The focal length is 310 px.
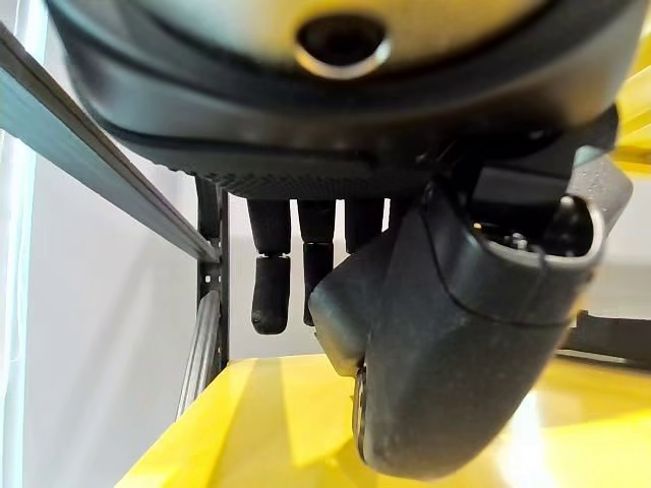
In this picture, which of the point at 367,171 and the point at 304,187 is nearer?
the point at 367,171

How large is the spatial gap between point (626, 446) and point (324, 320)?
15.5cm

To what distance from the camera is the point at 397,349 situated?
0.071 m

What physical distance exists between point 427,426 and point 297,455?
9.0 cm

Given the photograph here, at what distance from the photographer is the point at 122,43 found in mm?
43

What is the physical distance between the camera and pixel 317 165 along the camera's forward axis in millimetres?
61

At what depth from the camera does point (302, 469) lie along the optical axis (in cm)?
13.0

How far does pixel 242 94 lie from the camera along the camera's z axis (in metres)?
0.048

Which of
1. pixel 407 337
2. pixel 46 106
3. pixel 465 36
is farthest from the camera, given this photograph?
pixel 46 106

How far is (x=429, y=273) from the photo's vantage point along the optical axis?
0.062 metres

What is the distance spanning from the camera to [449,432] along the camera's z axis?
74mm

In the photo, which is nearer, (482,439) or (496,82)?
(496,82)

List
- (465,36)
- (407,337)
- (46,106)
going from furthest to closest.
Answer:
(46,106) → (407,337) → (465,36)

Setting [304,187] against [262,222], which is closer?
[304,187]

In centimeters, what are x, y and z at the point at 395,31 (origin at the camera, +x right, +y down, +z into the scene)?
(0.8, -3.1, 4.3)

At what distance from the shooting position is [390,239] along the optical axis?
0.081 metres

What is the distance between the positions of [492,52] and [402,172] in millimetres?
25

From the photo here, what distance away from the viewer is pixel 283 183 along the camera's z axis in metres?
0.087

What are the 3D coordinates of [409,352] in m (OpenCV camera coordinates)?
(0.015, 0.021, 0.068)

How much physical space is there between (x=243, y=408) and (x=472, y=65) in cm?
18.2

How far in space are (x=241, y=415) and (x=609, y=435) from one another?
0.208m

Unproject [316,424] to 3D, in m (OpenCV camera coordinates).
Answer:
(-0.011, 0.084, 0.154)
